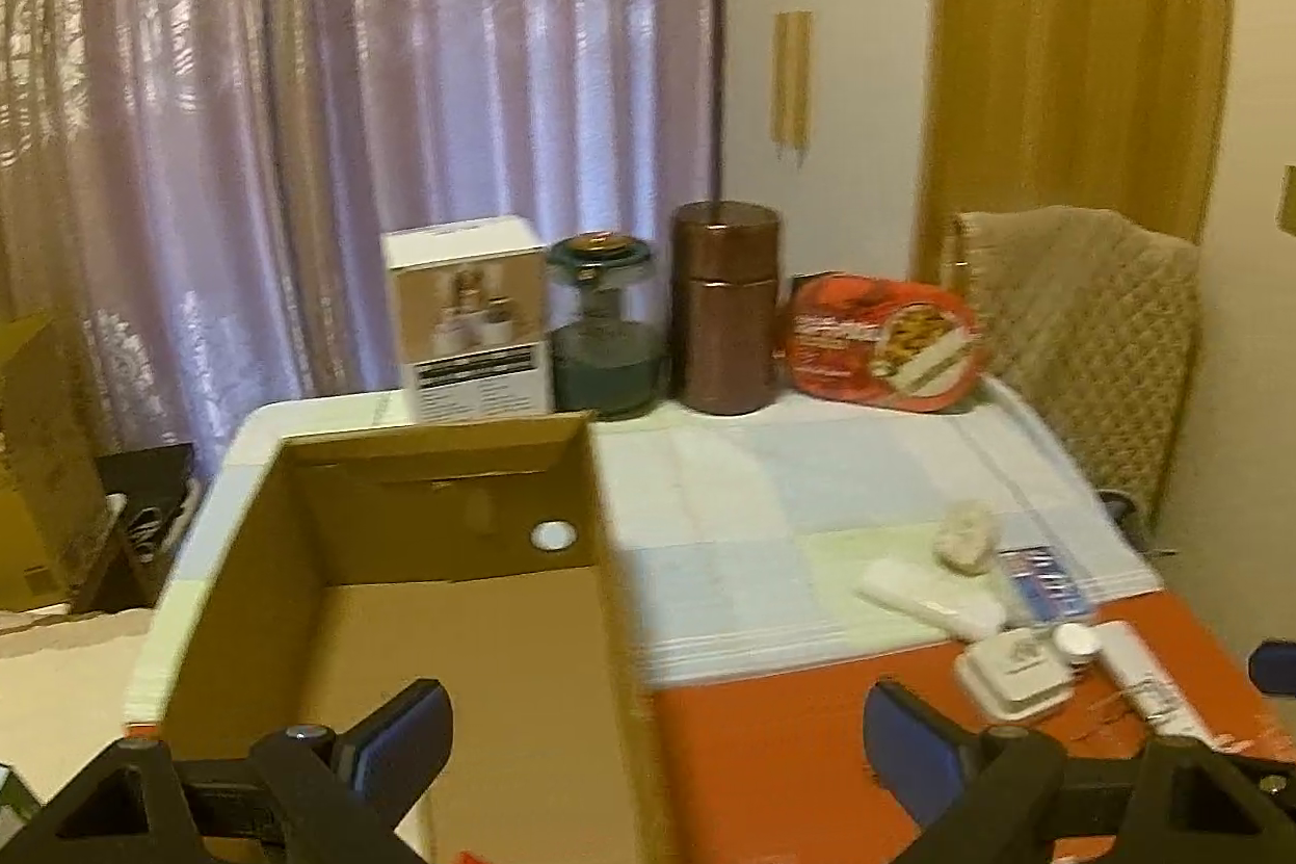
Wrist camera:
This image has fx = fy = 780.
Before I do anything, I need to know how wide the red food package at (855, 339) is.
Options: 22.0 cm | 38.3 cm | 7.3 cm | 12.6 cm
12.6 cm
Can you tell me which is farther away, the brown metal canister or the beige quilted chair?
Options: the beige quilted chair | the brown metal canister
the beige quilted chair
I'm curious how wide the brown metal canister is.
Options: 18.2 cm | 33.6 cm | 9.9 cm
9.9 cm
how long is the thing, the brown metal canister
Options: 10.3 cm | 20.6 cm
20.6 cm
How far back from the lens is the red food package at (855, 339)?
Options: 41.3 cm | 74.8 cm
74.8 cm
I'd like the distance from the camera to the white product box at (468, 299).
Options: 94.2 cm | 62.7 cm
62.7 cm
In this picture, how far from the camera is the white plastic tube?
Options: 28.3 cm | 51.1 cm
51.1 cm
